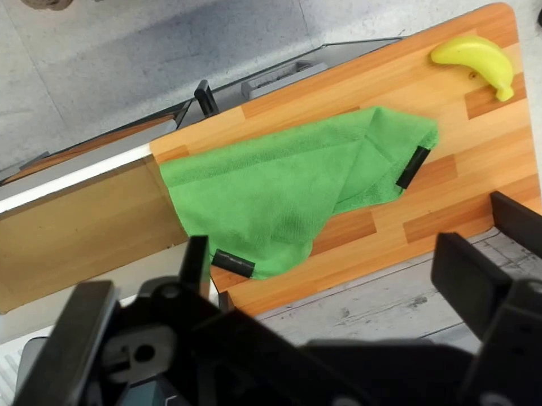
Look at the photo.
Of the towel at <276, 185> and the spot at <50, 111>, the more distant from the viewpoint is the spot at <50, 111>.
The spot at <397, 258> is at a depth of 19.1 inches.
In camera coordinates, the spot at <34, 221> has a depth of 21.3 inches.
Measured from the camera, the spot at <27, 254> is 22.0 inches away.
